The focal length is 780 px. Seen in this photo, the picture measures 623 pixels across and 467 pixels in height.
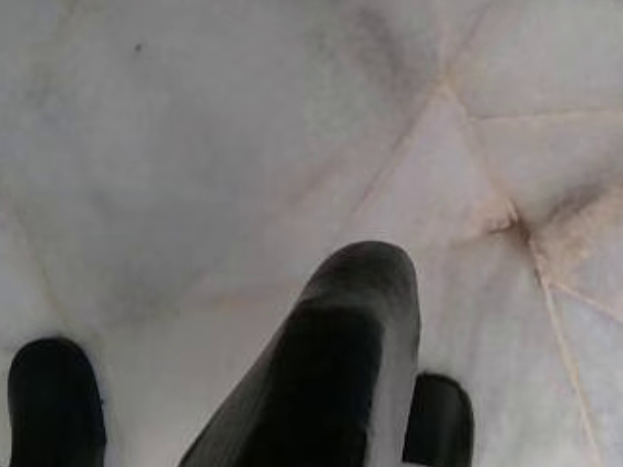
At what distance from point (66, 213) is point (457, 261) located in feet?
1.114

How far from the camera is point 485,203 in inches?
25.23

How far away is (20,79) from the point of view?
72.7cm

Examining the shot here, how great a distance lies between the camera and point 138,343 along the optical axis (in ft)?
2.235

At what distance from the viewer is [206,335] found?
67.2 cm

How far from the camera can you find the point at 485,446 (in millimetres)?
617

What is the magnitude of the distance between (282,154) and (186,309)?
154 mm

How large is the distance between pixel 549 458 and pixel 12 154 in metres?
0.527

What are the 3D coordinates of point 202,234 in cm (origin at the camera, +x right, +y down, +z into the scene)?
(-9.1, 0.1, 68.2)

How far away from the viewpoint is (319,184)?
2.191 ft

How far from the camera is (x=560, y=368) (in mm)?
614

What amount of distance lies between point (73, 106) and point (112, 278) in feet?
0.516

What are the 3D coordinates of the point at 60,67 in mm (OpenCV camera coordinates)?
(-219, -147, 722)

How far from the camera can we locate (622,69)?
0.634 meters

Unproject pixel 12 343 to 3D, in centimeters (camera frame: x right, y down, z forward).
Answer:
(-24.9, 9.3, 70.0)

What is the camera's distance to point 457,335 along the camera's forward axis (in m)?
0.632

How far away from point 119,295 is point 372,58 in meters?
0.297

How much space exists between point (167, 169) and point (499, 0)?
324mm
